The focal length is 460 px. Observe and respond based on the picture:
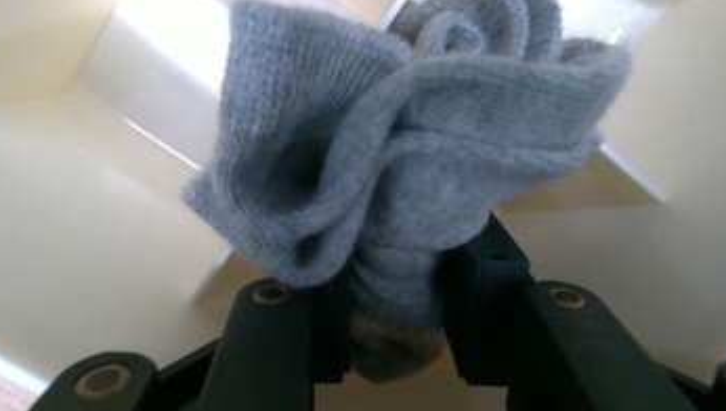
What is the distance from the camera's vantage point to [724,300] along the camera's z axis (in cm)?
6.5

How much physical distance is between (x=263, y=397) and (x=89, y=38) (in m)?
0.102

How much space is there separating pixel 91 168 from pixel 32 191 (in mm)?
19

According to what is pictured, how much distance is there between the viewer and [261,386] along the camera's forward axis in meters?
0.053

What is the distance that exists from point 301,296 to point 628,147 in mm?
78

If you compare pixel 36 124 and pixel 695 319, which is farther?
pixel 36 124

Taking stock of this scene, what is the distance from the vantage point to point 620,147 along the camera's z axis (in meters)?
0.102

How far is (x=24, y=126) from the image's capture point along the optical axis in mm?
95

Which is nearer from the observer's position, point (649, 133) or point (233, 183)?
point (233, 183)

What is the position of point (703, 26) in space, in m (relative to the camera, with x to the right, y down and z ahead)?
(0.075, -0.040, 0.102)

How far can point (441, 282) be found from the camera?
0.277 feet

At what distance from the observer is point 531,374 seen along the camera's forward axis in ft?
0.220

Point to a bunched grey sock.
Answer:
(403, 156)

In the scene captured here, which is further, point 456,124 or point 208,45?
point 208,45

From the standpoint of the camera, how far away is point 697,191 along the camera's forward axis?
0.078 metres

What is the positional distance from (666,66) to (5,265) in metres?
0.135

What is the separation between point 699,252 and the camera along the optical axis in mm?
71

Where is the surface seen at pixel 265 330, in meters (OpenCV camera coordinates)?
(-0.014, 0.017, 0.063)
